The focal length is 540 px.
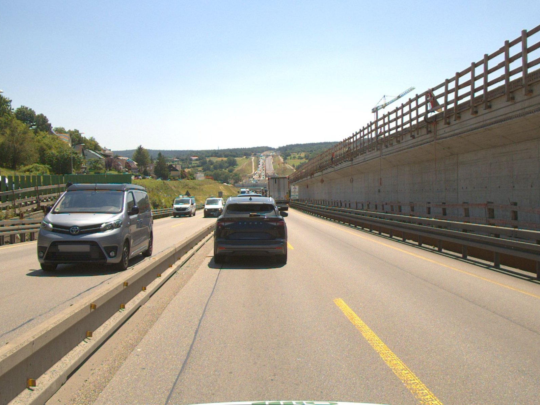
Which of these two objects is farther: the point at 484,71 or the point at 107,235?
the point at 484,71

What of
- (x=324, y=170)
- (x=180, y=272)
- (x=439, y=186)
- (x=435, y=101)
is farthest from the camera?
(x=324, y=170)

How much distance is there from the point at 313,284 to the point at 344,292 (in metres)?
1.11

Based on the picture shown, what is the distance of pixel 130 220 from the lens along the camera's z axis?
42.8ft

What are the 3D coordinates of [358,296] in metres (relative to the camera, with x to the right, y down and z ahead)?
(1.42, 1.44, 8.78)

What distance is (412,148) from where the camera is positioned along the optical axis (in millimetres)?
27782

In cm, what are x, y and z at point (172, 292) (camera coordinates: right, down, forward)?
(-165, 146, 927)

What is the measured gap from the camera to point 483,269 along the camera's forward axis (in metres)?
12.5

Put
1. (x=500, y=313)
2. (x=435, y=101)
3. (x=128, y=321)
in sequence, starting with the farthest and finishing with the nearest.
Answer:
1. (x=435, y=101)
2. (x=500, y=313)
3. (x=128, y=321)

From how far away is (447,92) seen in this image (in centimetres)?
2256

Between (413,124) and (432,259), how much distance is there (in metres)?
14.3

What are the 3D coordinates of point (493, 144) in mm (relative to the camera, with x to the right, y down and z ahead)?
(8455, -2079, 20699)

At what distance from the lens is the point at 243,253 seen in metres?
12.5

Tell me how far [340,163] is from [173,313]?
43468 millimetres

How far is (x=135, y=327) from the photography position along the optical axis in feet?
21.9

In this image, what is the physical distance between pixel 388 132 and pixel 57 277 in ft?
78.2

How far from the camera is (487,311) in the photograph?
7689 mm

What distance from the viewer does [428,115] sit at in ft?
81.3

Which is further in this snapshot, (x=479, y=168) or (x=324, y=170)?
(x=324, y=170)

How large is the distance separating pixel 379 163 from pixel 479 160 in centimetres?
1498

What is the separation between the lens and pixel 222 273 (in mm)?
11917

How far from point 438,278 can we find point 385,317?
12.9 feet

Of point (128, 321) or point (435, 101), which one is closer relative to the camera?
point (128, 321)
